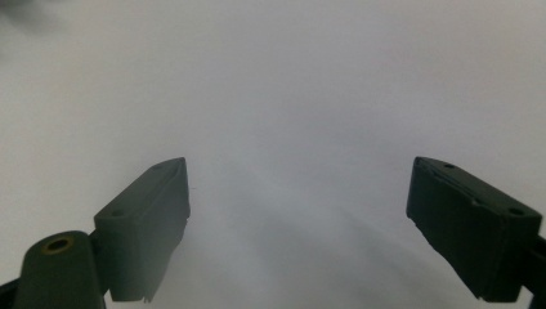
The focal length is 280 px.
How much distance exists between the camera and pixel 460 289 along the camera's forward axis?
112 mm

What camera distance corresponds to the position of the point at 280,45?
0.208m

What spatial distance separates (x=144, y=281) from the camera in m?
0.066

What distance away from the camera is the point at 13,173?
155 millimetres

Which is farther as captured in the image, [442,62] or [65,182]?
[442,62]

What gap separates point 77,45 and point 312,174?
0.706 feet

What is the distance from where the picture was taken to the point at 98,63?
207 mm

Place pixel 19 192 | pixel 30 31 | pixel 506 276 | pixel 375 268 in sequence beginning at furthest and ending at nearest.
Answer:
pixel 30 31
pixel 19 192
pixel 375 268
pixel 506 276

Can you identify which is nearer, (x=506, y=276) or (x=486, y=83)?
(x=506, y=276)

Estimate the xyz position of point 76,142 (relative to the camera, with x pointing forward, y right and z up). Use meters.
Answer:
(0.165, -0.116, 0.007)

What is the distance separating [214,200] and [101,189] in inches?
2.42

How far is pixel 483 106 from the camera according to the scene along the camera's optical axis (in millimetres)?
165

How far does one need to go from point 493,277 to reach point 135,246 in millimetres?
85

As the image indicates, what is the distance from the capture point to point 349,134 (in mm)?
158

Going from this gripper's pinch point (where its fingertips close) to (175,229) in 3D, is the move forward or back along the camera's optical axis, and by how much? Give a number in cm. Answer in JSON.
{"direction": "back", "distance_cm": 2.6}

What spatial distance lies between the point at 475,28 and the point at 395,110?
11.1cm

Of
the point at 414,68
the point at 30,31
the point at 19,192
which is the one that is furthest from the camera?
the point at 30,31

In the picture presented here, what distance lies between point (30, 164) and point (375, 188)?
19.0 centimetres

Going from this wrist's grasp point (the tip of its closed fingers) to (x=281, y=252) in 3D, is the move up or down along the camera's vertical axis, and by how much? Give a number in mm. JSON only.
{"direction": "down", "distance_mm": 37}

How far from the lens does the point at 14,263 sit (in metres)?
0.127

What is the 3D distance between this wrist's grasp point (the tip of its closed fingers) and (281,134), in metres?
0.051

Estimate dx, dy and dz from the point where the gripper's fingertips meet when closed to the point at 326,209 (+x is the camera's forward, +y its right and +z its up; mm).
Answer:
(21, 17, -20)

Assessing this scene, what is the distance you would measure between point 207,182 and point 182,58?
0.357 ft

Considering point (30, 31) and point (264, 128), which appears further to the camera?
point (30, 31)

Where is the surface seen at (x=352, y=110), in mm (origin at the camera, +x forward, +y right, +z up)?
(169, 48, 27)

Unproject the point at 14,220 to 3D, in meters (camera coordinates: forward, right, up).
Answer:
(0.138, -0.128, -0.033)

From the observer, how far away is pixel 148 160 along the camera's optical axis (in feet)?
0.508
